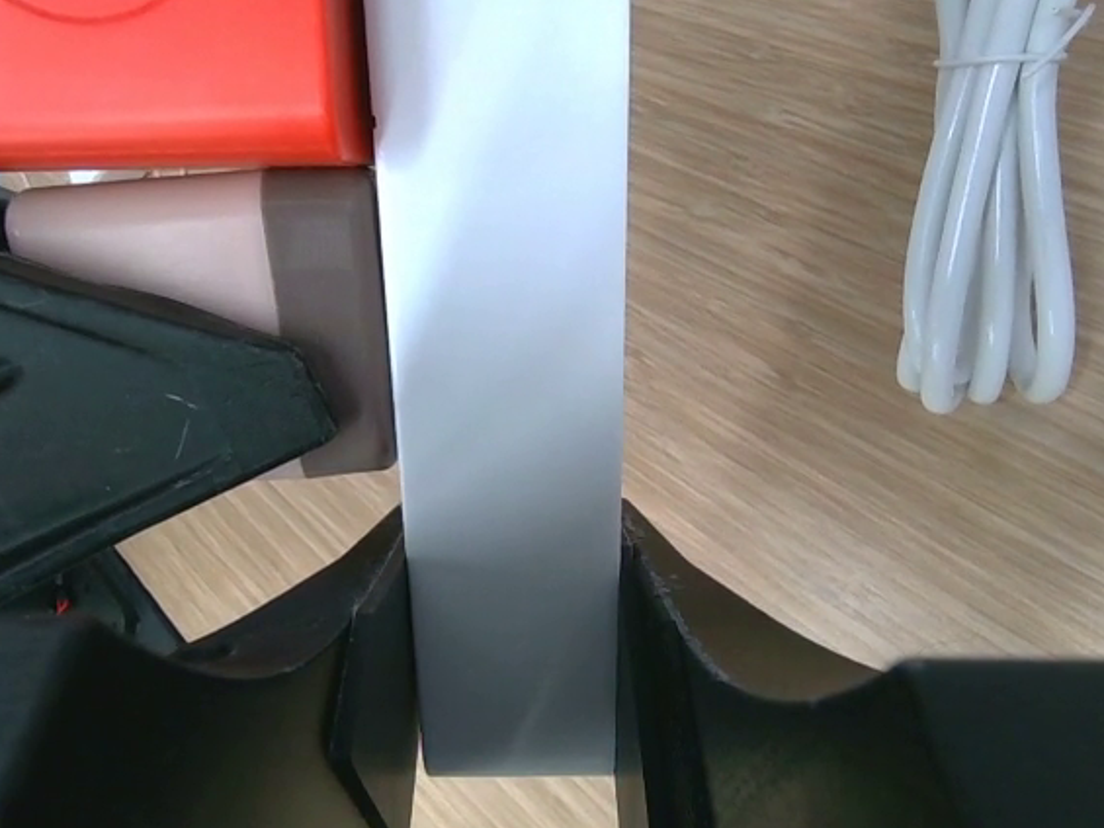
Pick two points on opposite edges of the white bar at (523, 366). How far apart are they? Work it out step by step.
True size ≈ 3.0 cm
Edge pixels: (393, 366), (622, 366)
Size in pixels = 622 − 393 = 229 px
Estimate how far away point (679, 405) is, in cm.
26.2
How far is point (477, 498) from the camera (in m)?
0.109
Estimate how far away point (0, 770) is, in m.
0.031
